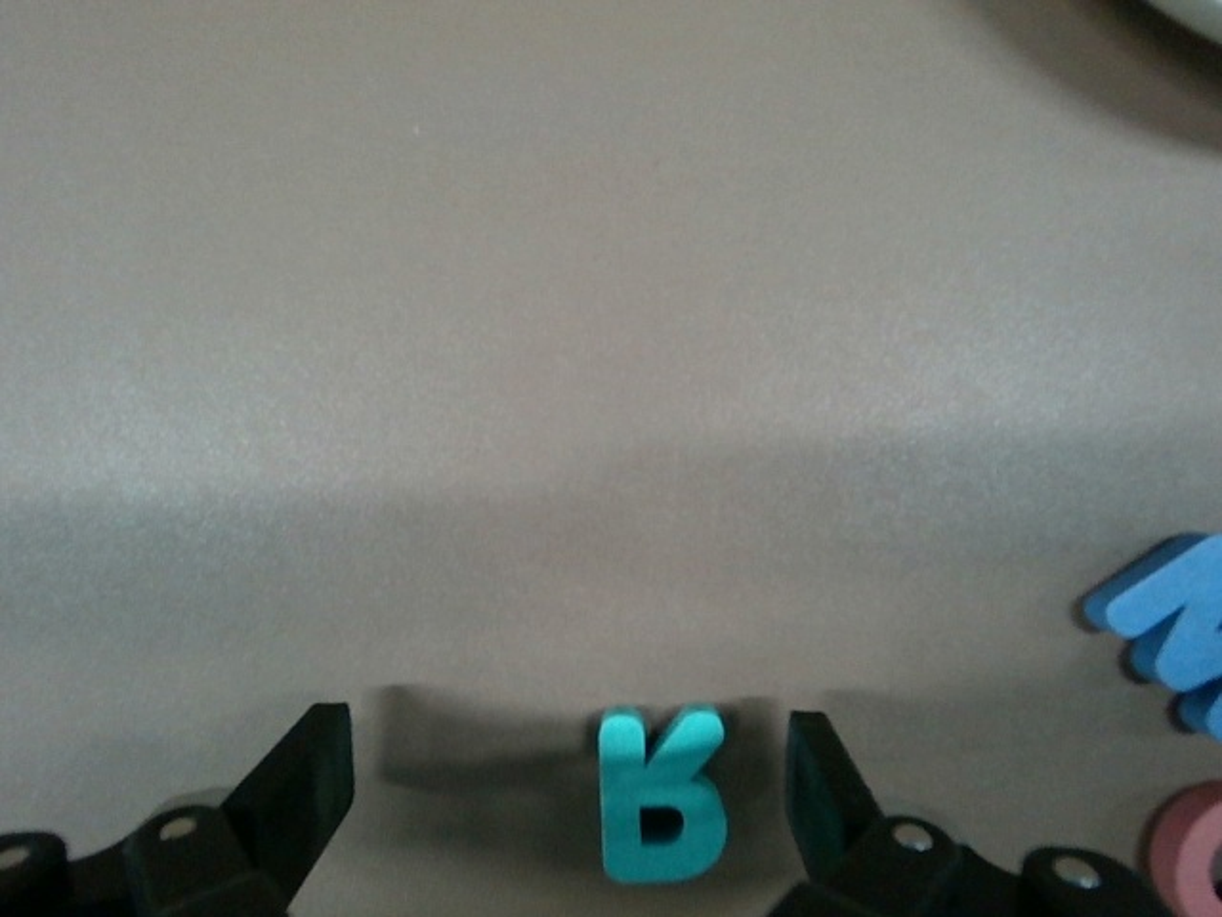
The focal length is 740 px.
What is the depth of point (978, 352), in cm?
16.0
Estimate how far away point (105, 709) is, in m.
0.156
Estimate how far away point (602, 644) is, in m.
0.157
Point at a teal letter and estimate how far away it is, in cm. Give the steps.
Pixel: (663, 812)
Edge pixels: (660, 738), (666, 881)
Size in pixels = √((666 − 660)² + (881 − 738)²) = 143 px
Actual size ≈ 2.9 cm
Depth = focal length × actual size ÷ size in pixels = 740 × 2.9 ÷ 143 = 15.0 cm
